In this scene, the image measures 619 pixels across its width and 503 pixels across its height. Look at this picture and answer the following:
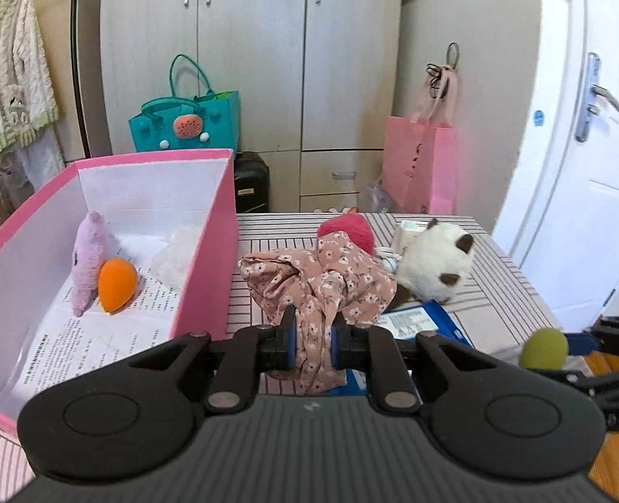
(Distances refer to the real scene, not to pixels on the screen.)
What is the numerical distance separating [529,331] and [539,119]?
449 millimetres

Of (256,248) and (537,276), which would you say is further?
(537,276)

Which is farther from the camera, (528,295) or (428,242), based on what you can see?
(528,295)

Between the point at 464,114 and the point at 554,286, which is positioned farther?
the point at 554,286

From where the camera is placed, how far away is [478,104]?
57.3cm

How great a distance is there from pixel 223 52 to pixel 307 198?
64.2 cm

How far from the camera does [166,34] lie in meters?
0.69

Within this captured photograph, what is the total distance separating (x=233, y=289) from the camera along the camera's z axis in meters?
0.29

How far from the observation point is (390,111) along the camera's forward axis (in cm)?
102.7

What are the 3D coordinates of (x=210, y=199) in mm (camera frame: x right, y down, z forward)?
(-107, -56, 312)

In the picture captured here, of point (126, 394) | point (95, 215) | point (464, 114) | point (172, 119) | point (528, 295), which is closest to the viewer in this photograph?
point (126, 394)

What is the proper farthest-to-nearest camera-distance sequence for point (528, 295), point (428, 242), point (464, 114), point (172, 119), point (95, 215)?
point (172, 119), point (464, 114), point (528, 295), point (428, 242), point (95, 215)

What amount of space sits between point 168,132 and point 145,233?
0.53 m

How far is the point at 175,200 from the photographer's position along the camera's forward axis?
310 millimetres

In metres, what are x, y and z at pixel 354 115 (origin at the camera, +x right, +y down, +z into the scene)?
(0.164, -0.496, 1.012)

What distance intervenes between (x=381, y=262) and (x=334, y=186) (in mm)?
905

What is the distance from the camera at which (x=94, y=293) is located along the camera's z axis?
0.25 m

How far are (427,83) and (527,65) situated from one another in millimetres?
349

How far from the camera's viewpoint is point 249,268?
0.575 ft

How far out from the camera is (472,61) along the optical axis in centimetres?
55.5

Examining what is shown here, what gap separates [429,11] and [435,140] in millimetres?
508

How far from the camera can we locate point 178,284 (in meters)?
0.25

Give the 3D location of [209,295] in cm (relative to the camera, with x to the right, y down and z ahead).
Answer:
(-6.3, 2.8, 18.4)
